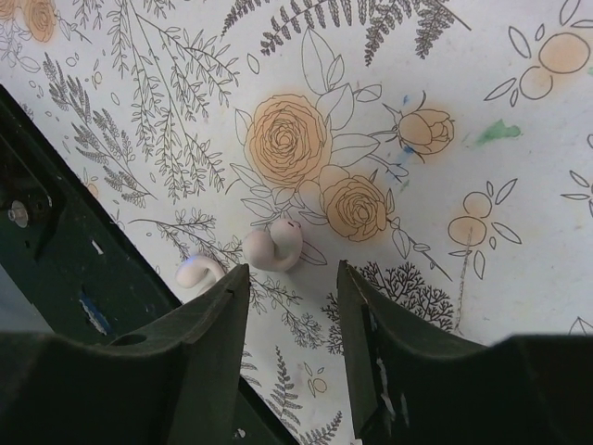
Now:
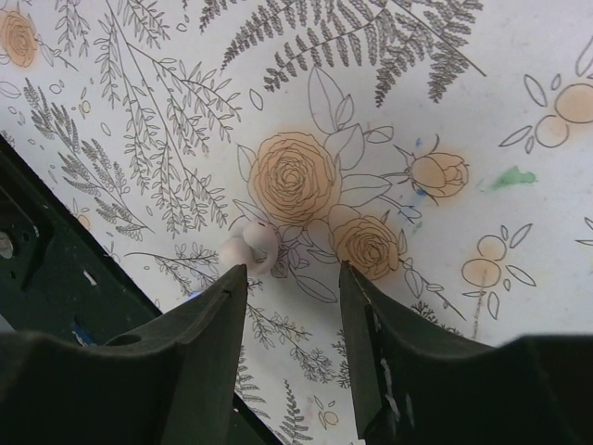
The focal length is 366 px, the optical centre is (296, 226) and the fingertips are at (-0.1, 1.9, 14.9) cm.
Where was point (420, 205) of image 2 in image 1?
[407, 163]
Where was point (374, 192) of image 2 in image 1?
[363, 151]
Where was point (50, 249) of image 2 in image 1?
[62, 220]
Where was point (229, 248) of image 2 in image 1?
[226, 212]
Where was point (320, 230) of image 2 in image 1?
[311, 191]
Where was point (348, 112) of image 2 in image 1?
[339, 72]
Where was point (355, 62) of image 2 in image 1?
[345, 22]
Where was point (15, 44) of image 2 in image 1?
[36, 20]
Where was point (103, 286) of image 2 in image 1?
[109, 255]
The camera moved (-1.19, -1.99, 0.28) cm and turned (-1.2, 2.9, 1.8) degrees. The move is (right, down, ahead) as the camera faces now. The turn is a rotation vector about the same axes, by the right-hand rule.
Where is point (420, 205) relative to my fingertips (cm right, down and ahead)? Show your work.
In image 1: (407, 163)
Lens distortion: small
With the camera's turn undone = (407, 163) rotated by (1.2, -2.9, -1.8) degrees = (385, 153)
Shift in y = 153 - 205 = -52 px
Pixels from centre = 153 - 226 = -73 px
Depth = (focal length * move down - pixels from centre * move ahead) / shift = (366 * (-1.99) - (-73) * 0.28) / (-52) = (-728.34 - (-20.44)) / (-52) = -707.9 / (-52) = 13.6 cm
Right of the camera = (x - centre x) * depth / focal length = (420 - 296) * 13.6 / 366 = 4.6 cm
Down from the camera = (y - centre y) * depth / focal length = (205 - 226) * 13.6 / 366 = -0.8 cm
From the fingertips = (right, down, depth) - fingertips = (4.6, -0.8, 13.6) - (-0.1, 1.9, 14.9) = (4.7, -2.7, -1.3) cm
Between the fingers? no
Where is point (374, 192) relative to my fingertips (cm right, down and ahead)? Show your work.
In image 1: (363, 151)
Lens distortion: small
With the camera's turn undone = (363, 151) rotated by (1.2, -2.9, -1.8) degrees = (342, 142)
Shift in y = 142 - 192 = -50 px
Pixels from centre = 142 - 226 = -84 px
Depth = (focal length * move down - pixels from centre * move ahead) / shift = (366 * (-1.99) - (-84) * 0.28) / (-50) = (-728.34 - (-23.52)) / (-50) = -704.82 / (-50) = 14.1 cm
Right of the camera = (x - centre x) * depth / focal length = (374 - 296) * 14.1 / 366 = 3.0 cm
Down from the camera = (y - centre y) * depth / focal length = (192 - 226) * 14.1 / 366 = -1.3 cm
From the fingertips = (right, down, depth) - fingertips = (3.0, -1.3, 14.1) - (-0.1, 1.9, 14.9) = (3.1, -3.2, -0.8) cm
Between the fingers? no
